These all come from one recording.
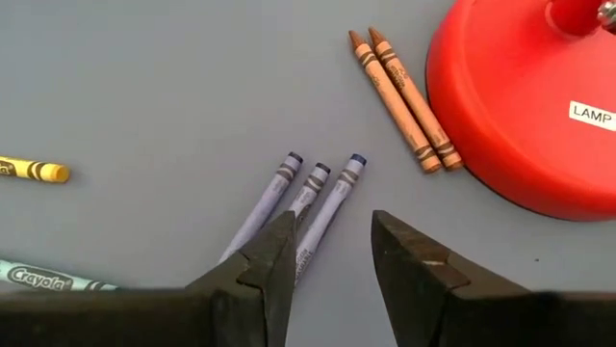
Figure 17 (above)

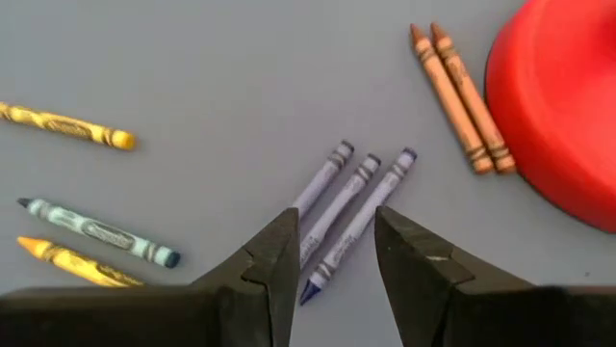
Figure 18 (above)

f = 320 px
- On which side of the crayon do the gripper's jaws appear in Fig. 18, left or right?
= right
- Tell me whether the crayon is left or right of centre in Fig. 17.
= right
